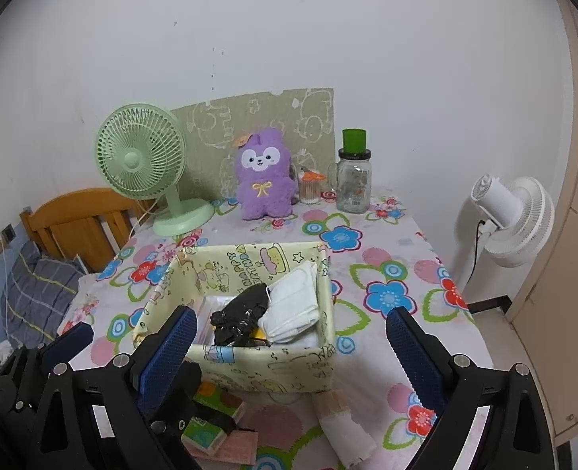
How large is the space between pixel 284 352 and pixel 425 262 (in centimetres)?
32.2

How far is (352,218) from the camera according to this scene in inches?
20.69

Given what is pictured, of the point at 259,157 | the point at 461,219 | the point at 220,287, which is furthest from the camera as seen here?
the point at 461,219

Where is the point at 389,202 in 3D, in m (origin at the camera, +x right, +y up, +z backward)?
(0.252, 0.081, -0.574)

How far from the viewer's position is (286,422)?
19.9 centimetres

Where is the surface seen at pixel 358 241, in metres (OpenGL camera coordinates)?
(0.133, -0.012, -0.454)

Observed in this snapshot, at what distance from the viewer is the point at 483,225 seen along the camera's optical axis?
21.07 inches

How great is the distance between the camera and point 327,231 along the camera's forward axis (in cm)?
49.1

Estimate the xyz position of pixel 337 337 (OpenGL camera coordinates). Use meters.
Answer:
(0.061, -0.129, -0.285)

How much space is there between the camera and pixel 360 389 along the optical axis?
222mm

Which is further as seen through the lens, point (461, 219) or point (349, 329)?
point (461, 219)

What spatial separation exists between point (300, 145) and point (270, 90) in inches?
6.45

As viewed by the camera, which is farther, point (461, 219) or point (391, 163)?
point (461, 219)

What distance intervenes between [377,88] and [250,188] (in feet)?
1.344

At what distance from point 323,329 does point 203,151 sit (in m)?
0.583

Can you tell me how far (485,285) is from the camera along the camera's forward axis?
0.898 m

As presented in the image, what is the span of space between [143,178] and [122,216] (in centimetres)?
38.2

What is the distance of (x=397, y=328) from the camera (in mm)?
98

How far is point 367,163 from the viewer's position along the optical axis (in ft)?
1.601

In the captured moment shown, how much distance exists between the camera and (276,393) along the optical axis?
0.751 feet

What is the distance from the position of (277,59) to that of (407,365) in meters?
0.629

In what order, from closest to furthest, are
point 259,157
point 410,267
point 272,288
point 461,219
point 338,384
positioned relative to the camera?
point 338,384 → point 272,288 → point 410,267 → point 259,157 → point 461,219

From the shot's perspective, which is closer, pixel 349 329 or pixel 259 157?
pixel 349 329
